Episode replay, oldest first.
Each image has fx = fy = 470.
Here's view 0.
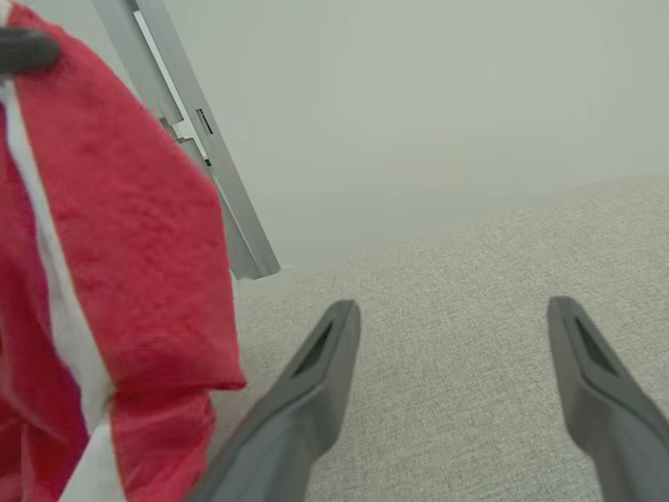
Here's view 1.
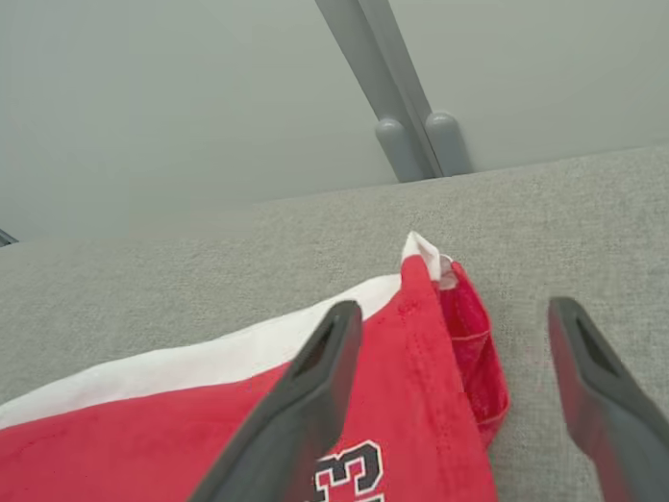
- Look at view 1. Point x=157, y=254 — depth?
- About 0.385m.
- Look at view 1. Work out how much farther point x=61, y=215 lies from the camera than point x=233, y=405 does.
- About 0.784m.
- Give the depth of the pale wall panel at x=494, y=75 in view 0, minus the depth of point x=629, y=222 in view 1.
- 0.461m.
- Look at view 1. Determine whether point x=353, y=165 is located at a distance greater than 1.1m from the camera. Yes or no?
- No.
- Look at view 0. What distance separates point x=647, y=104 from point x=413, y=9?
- About 0.393m.
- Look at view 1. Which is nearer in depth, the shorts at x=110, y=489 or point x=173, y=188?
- The shorts at x=110, y=489.
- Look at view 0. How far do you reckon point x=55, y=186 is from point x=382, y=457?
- About 0.180m.
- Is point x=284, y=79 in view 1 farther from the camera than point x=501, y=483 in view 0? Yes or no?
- Yes.
